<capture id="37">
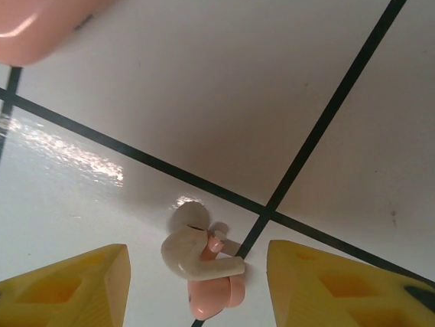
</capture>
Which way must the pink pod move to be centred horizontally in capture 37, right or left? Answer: right
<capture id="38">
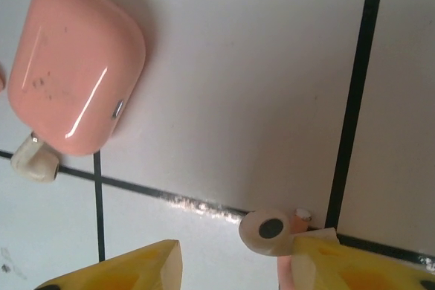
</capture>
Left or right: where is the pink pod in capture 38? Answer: right
